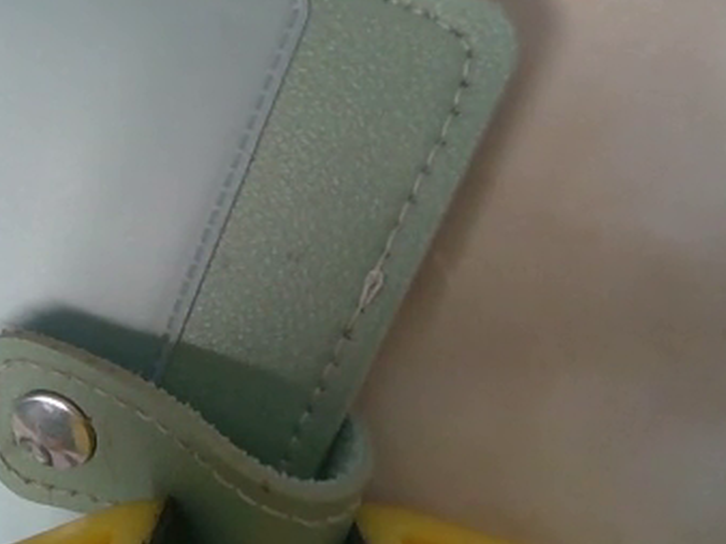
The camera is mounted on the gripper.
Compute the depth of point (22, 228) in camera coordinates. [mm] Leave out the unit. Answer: 88
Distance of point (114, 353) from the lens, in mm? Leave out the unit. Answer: 89
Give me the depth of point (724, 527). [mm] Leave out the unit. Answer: 86
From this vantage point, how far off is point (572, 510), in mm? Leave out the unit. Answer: 89
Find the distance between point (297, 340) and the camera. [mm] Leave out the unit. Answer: 86
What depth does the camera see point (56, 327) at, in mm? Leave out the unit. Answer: 90
